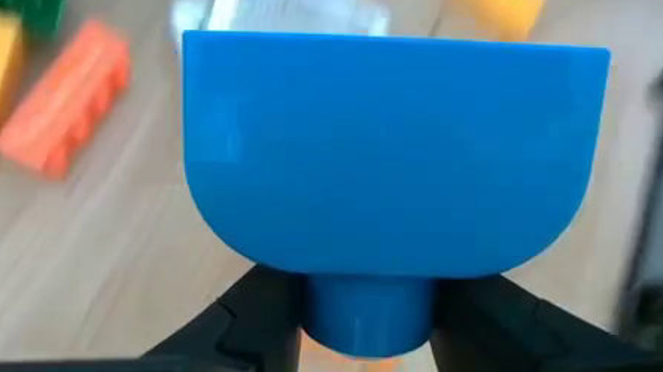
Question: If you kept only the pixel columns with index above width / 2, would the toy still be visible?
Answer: No

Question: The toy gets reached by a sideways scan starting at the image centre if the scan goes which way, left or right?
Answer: Left

